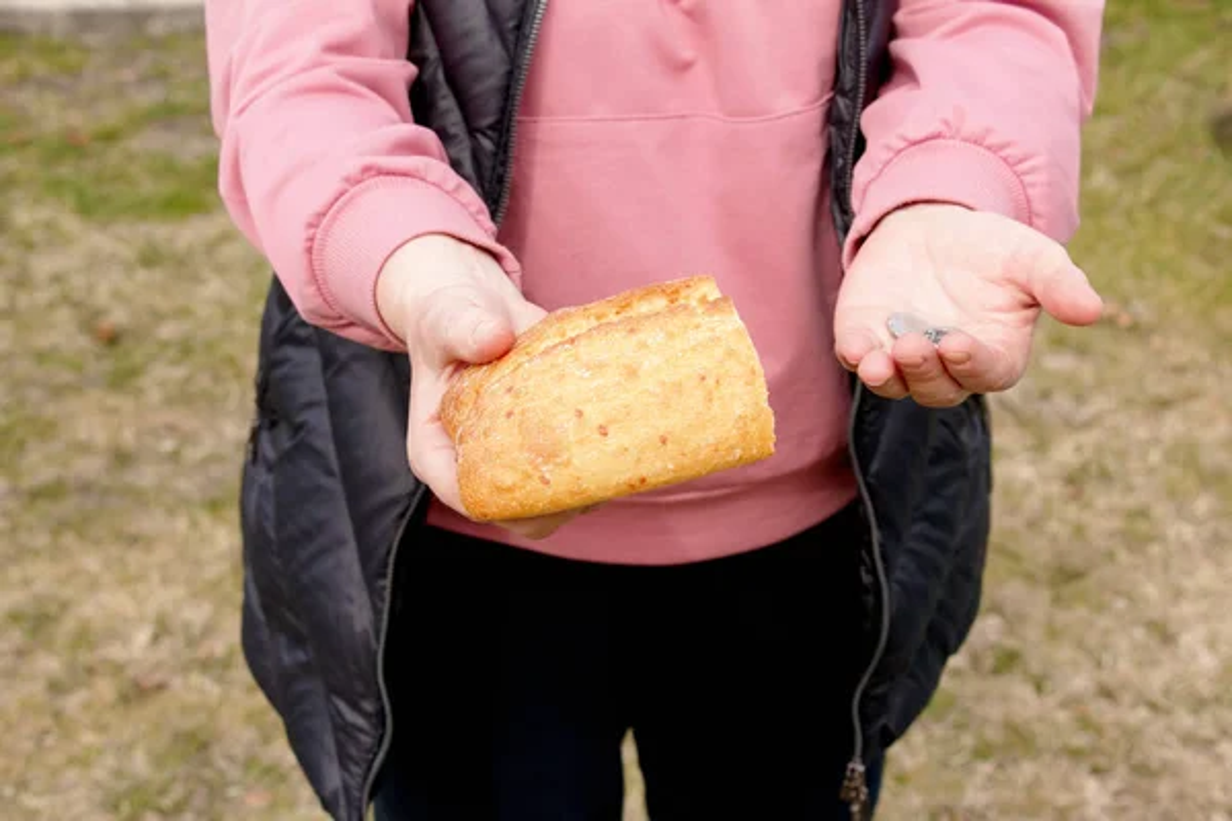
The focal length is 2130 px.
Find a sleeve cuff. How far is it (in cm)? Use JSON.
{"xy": [385, 235], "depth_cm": 103.4}
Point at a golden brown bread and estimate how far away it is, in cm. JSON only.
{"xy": [610, 405], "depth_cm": 102.9}
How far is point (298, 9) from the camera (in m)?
1.062
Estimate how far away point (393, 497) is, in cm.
117.5
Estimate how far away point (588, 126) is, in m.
1.134
